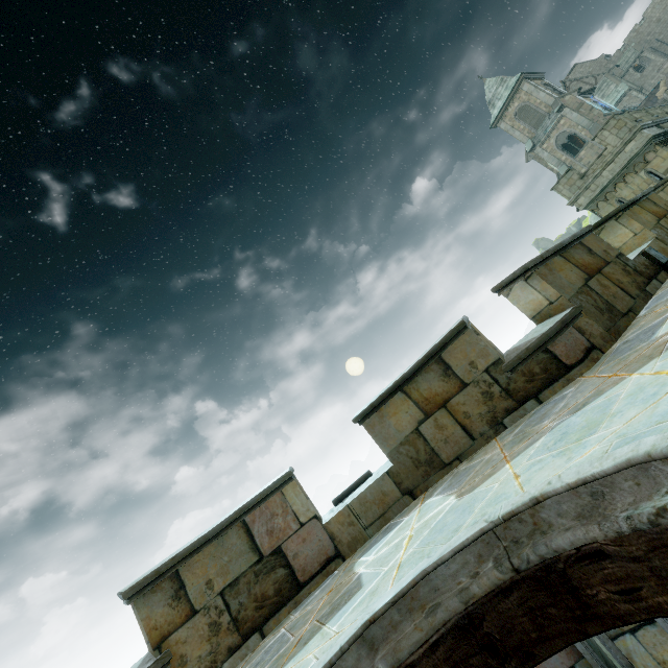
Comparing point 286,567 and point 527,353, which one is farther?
point 286,567

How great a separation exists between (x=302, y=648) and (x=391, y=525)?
1.94 meters

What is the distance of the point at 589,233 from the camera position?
5.77m

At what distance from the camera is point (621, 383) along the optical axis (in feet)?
8.96

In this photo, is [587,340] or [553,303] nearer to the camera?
[587,340]

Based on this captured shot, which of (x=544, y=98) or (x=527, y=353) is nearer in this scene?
(x=527, y=353)

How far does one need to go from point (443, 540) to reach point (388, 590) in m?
0.55

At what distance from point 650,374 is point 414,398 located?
2.85 metres

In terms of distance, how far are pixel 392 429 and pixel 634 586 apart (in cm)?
344

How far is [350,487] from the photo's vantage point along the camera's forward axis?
539 centimetres

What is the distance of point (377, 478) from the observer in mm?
4934

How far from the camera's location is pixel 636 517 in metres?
1.52

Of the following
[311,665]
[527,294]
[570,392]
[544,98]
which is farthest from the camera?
[544,98]

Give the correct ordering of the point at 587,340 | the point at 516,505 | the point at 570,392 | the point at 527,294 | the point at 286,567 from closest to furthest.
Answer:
the point at 516,505
the point at 570,392
the point at 587,340
the point at 286,567
the point at 527,294

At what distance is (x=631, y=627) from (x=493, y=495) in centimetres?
317

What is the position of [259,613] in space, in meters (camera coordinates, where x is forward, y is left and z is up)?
(4.25, 0.95, -3.55)

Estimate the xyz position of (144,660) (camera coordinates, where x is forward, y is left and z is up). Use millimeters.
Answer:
(3904, 2214, -3813)

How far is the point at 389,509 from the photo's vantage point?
15.7 feet

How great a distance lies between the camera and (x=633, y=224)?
6.63 m

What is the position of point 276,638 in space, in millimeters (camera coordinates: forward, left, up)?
(3719, 645, -3388)

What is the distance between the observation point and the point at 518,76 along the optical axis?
37.3 metres

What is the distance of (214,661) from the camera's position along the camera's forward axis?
12.7 feet

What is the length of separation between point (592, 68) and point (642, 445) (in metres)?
89.2
